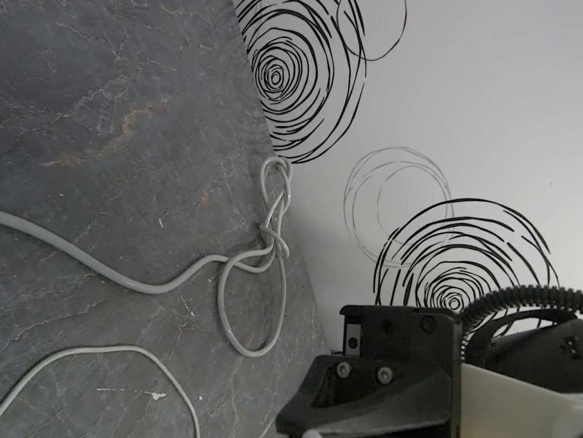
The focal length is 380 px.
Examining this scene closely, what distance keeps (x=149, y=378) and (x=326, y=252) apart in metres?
0.469

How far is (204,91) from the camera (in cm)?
52.0

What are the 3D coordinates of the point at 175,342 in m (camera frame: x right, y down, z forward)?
(-0.108, 0.109, 0.349)

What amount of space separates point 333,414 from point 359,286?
0.612 meters

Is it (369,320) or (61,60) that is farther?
(61,60)

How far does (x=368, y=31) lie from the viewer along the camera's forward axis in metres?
0.672

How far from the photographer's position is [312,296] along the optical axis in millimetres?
678

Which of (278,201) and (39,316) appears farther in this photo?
(278,201)

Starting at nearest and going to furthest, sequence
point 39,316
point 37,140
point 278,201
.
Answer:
point 39,316, point 37,140, point 278,201

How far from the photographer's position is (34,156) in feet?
0.923

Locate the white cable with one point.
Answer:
(112,350)

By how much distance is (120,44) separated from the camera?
0.398 metres

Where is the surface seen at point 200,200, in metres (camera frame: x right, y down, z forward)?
(-0.103, -0.017, 0.445)

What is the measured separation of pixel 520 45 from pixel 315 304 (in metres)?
0.510

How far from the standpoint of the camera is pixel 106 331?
290 millimetres

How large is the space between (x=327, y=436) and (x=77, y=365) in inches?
8.65

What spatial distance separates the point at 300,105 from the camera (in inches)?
28.46

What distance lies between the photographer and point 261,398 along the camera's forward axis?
17.65 inches
